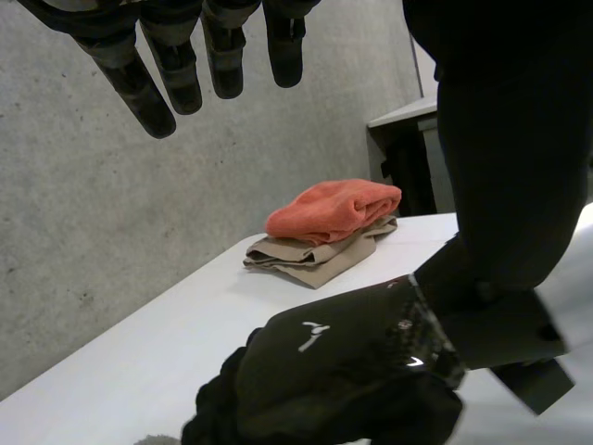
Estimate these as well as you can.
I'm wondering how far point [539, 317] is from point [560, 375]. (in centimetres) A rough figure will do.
5
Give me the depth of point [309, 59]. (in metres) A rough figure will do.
1.22
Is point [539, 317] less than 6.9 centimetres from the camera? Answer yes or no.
No.
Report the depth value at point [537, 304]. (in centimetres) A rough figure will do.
15
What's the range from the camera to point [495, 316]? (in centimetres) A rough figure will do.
15
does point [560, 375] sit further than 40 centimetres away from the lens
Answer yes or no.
No.
